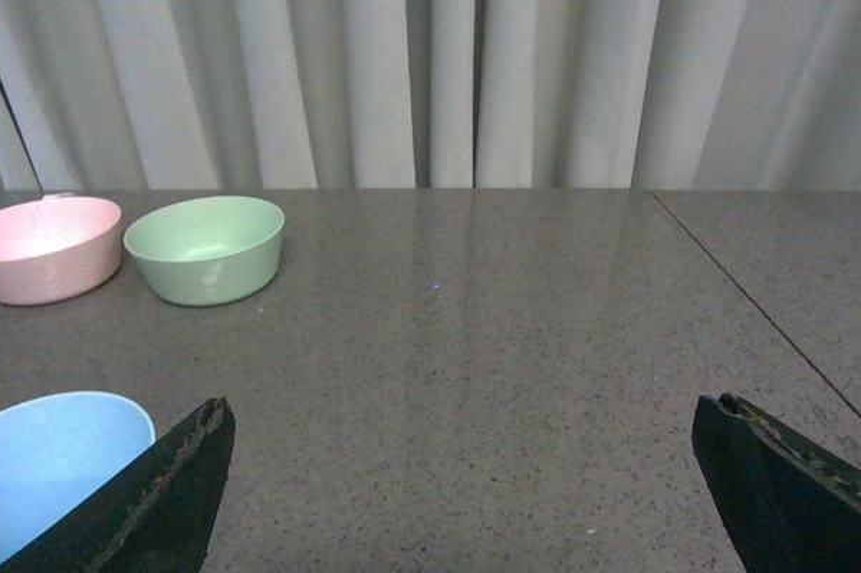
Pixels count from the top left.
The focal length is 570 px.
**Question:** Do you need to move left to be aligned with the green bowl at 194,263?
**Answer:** Yes

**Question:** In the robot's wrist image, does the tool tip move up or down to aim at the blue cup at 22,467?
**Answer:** down

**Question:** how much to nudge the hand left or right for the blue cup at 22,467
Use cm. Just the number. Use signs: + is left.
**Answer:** 14.8

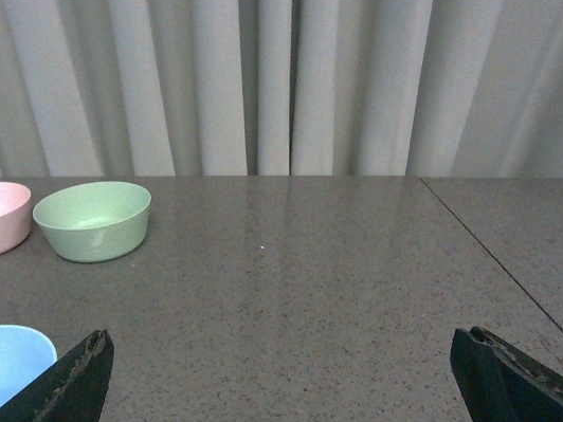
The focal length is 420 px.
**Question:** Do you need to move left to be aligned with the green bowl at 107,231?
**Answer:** Yes

